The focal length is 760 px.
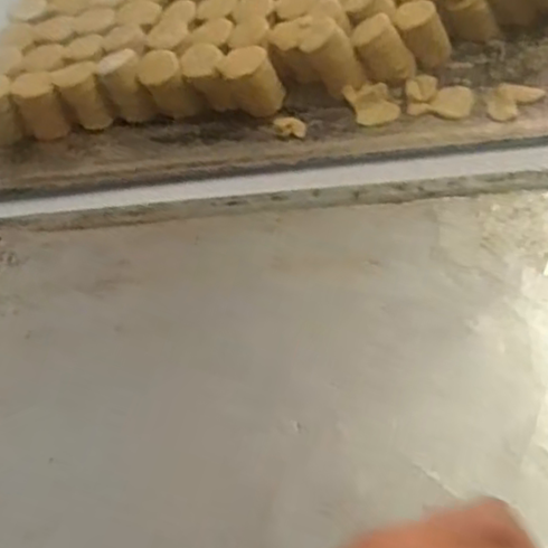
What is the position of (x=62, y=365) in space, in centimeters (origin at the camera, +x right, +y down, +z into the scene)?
(-12.2, 5.3, 46.0)

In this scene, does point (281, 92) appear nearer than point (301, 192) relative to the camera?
No

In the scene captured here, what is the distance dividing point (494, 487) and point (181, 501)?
0.522 feet

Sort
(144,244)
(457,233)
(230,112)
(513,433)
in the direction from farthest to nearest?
(230,112), (144,244), (457,233), (513,433)

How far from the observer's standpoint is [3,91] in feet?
1.867

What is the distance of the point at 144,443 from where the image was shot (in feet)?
1.383

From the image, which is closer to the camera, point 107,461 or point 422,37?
point 107,461

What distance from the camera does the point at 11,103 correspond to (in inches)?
22.46

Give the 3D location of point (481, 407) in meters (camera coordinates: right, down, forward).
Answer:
(0.110, 0.071, 0.393)

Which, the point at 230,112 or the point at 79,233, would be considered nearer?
the point at 79,233

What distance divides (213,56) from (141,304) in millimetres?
191

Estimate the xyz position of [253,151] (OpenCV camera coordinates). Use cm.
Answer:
(-1.3, -8.5, 53.1)

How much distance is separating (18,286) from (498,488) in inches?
12.32

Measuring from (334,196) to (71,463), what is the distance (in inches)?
8.67

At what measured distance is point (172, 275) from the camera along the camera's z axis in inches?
19.14

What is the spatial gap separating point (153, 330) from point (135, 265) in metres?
0.051

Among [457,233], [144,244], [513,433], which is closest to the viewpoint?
[513,433]

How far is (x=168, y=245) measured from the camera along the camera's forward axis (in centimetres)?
49.6

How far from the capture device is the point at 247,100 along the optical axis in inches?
21.64

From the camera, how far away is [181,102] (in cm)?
55.7

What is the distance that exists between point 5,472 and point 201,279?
5.99 inches

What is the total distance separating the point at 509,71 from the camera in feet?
1.739

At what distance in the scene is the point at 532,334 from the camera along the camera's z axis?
0.414m
